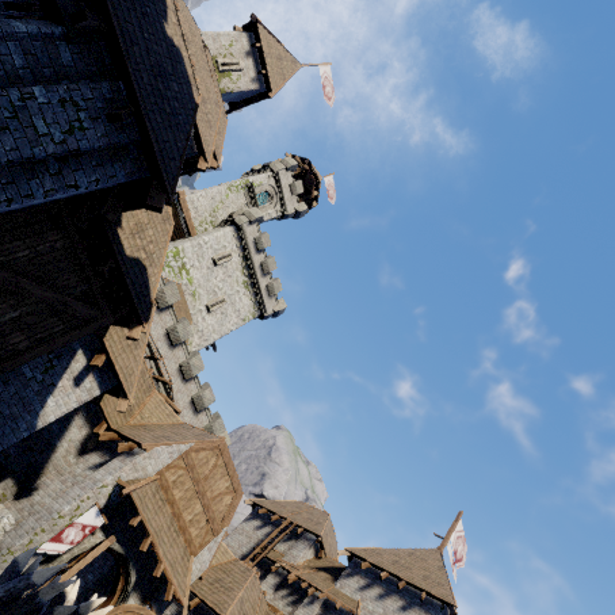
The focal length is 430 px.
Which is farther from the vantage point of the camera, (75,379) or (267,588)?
(267,588)

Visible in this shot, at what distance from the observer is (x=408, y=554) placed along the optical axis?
2741 cm

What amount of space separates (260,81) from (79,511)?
24282mm

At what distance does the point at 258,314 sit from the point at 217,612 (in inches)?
1227

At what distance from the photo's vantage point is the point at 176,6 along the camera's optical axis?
10.8 m

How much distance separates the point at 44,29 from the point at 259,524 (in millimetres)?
30957

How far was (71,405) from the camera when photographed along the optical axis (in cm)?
1307

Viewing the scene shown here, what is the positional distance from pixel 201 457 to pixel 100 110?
531 inches

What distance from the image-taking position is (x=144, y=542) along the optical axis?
14.3 m

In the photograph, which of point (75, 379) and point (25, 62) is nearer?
point (25, 62)

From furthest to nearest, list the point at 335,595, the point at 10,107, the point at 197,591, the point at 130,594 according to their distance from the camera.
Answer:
the point at 335,595, the point at 197,591, the point at 130,594, the point at 10,107

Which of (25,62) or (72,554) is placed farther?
(72,554)

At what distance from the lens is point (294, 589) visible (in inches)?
990

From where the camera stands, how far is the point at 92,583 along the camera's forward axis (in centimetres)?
1671

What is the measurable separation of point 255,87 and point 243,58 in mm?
1549

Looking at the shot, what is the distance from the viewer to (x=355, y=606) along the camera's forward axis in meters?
23.3

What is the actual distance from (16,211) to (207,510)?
1339 centimetres

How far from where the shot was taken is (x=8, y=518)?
13302 mm

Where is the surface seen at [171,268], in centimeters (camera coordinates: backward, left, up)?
(-3806, 1215, 335)

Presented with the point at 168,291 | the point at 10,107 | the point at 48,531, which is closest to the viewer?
the point at 10,107

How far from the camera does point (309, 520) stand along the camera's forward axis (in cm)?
3010

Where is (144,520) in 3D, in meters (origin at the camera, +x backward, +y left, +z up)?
(-14.26, 5.65, -7.36)

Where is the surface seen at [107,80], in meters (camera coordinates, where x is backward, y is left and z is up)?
(-7.75, 3.55, 3.99)
